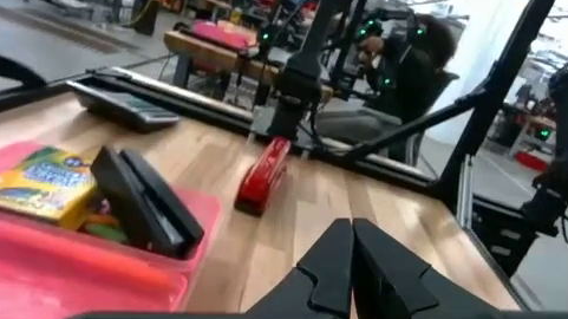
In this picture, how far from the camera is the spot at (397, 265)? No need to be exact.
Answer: 7 cm
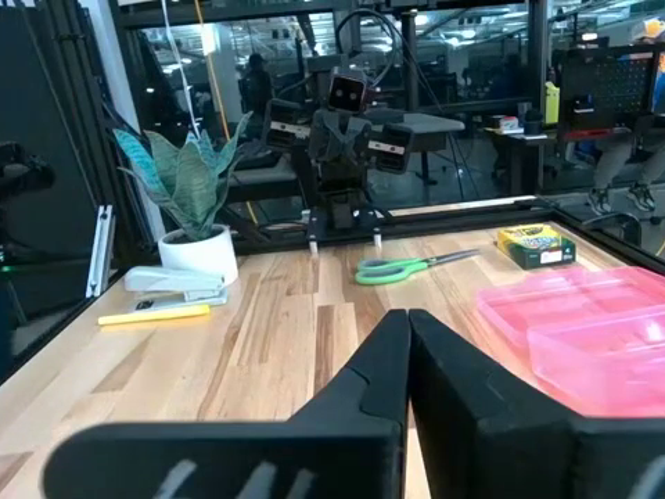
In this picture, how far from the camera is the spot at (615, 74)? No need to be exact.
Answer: 201 cm
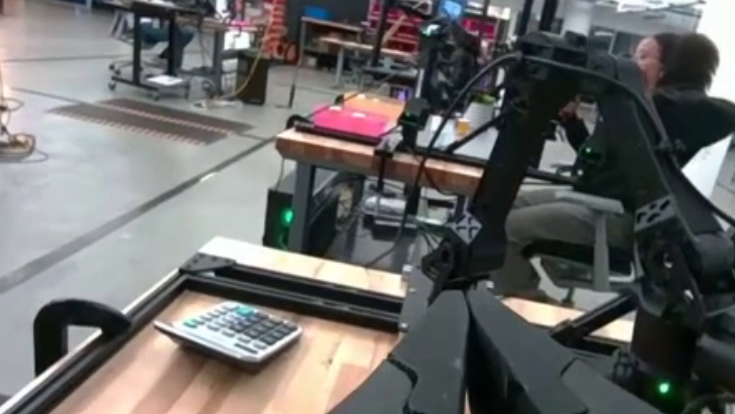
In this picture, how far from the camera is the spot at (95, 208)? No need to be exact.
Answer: 316 cm
